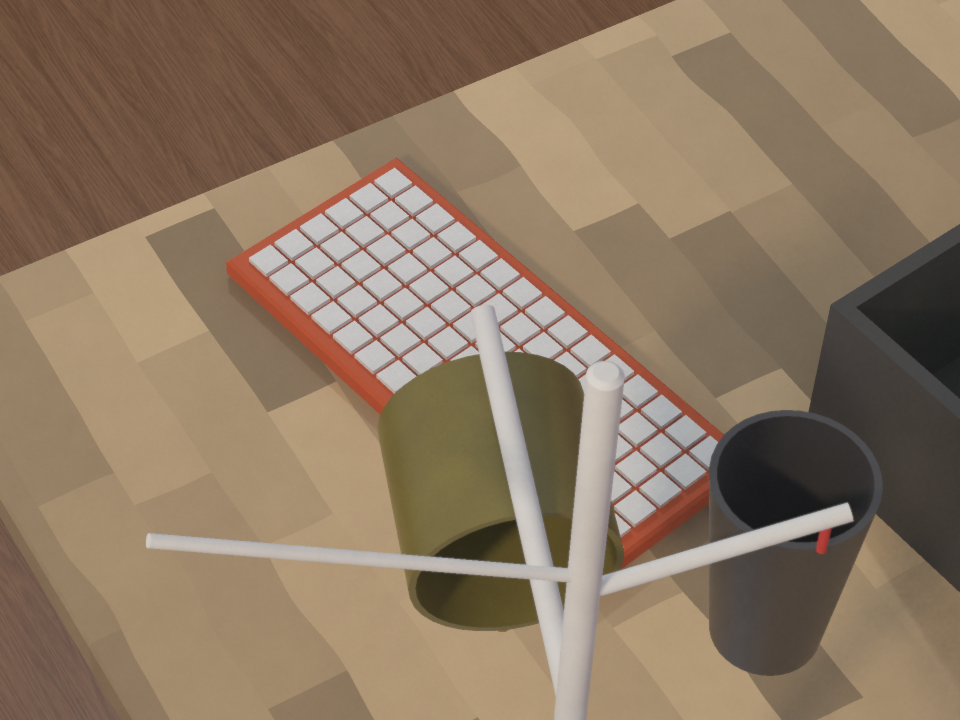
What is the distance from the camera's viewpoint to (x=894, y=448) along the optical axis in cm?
132.3

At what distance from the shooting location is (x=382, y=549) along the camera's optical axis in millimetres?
1347

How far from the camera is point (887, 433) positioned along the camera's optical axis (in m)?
1.322

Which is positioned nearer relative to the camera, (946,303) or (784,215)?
(946,303)

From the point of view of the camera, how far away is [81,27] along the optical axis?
2472 mm

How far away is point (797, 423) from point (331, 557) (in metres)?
0.206

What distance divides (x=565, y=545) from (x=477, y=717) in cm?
21.4

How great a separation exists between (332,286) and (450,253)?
7.3 cm

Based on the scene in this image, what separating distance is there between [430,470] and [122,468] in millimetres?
379

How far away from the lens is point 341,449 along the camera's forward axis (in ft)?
4.556

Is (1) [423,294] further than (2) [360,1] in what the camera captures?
No

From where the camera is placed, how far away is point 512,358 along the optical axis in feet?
3.487

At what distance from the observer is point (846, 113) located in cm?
156.5

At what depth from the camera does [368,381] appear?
140.2 cm

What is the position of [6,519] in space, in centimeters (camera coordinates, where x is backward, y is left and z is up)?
(-137.2, 25.8, -8.7)

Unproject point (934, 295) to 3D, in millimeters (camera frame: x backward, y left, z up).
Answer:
(-1361, -246, 35)

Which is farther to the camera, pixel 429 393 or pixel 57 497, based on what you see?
pixel 57 497

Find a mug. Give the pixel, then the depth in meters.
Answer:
(472, 485), 1.026 meters
